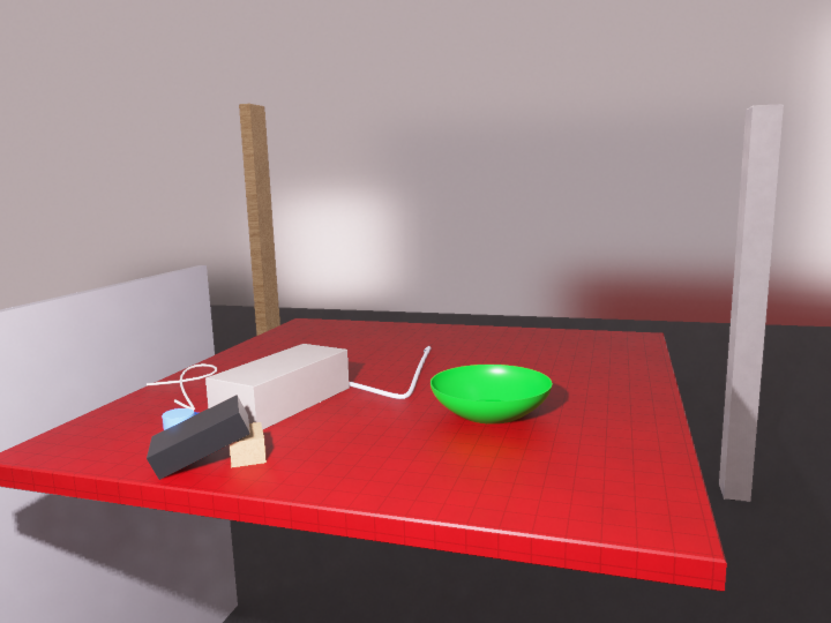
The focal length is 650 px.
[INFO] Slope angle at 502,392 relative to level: 38 deg
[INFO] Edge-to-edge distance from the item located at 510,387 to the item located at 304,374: 16 centimeters
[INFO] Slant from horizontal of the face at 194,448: 90 deg
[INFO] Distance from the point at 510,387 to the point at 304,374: 30 centimeters
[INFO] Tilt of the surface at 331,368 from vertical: 0 deg
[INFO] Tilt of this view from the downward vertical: 78 deg
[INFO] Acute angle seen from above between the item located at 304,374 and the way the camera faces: 31 deg
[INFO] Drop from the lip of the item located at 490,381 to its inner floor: 4 centimeters
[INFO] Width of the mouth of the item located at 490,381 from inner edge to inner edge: 16 centimeters
